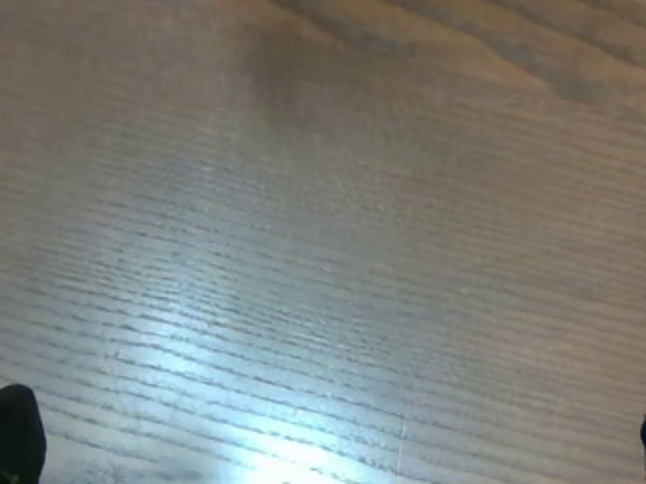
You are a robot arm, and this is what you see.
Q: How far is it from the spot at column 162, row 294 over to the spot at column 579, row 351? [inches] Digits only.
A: 7
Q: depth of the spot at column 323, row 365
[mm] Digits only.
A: 260
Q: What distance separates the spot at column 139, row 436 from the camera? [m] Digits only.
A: 0.26
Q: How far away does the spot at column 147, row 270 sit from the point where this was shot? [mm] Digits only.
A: 251
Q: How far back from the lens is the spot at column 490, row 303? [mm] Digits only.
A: 255
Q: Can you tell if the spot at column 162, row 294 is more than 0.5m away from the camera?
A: no
